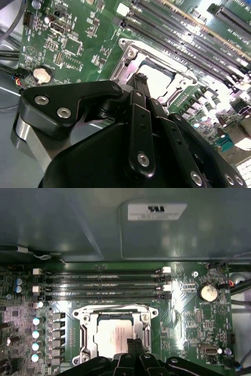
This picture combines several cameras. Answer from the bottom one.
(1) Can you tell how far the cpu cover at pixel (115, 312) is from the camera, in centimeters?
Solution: about 18.2cm
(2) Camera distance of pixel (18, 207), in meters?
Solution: about 0.081m
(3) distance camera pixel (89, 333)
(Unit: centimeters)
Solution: about 17.9cm
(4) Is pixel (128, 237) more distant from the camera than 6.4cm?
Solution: yes
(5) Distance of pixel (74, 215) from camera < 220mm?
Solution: yes
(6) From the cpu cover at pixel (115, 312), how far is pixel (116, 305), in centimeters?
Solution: about 1.0cm
